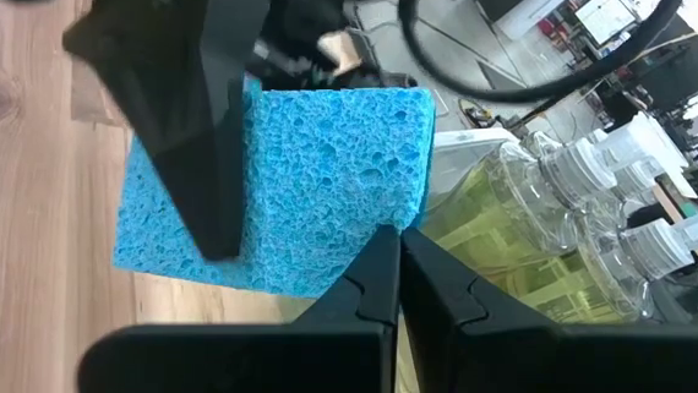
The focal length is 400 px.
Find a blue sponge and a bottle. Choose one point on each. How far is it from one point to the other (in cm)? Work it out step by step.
Blue sponge: at (337, 142), depth ≈ 11.6 cm
Bottle: at (584, 287), depth ≈ 22.4 cm
Offset in the image plane ≈ 15.1 cm
Depth offset = 22.4 - 11.6 = 10.8 cm
Total distance = √(offset in the image plane² + depth offset²) = √(15.1² + 10.8²) = 18.6 cm
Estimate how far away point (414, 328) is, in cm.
8.7
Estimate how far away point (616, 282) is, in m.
0.217
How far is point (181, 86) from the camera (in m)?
0.117
